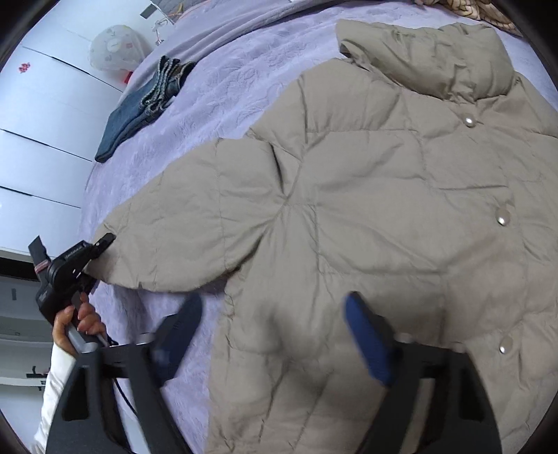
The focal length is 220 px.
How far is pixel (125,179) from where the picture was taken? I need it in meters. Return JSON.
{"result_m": 0.410}
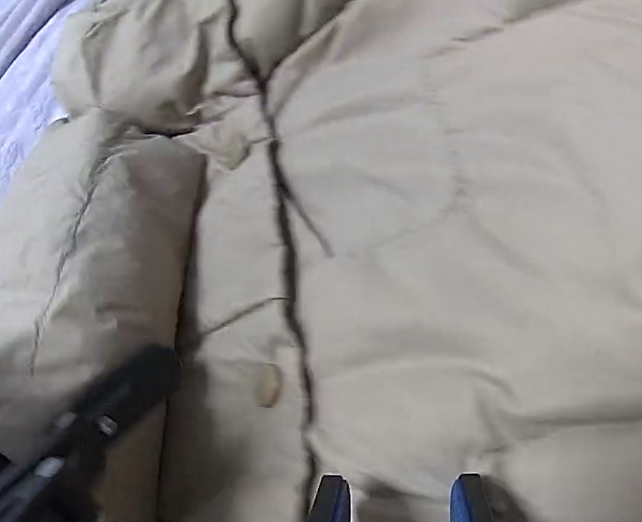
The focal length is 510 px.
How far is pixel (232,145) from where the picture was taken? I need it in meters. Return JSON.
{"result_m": 0.212}
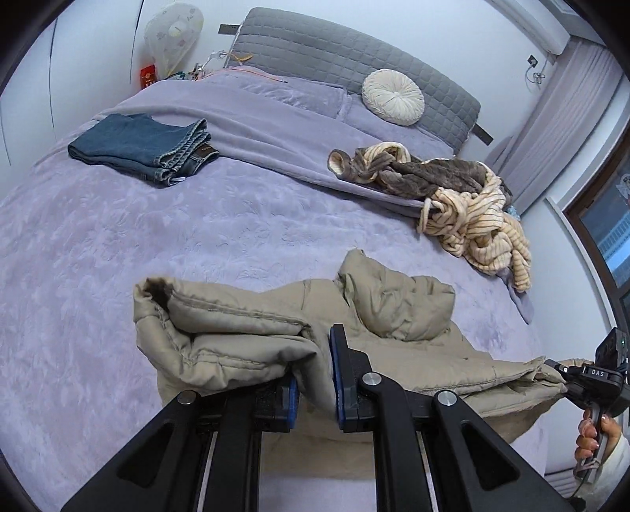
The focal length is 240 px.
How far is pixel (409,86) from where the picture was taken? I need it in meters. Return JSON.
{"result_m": 0.973}
